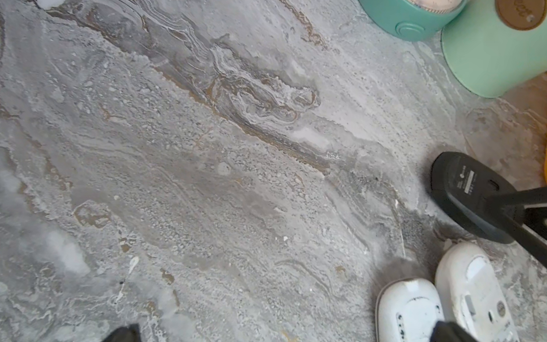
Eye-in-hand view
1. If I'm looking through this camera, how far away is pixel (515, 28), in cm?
26.0
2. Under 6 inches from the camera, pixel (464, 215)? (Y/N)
N
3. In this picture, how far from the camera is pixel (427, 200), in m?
0.283
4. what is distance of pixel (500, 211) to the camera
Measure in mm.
232
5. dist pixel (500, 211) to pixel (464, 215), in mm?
32
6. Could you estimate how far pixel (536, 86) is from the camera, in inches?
14.2
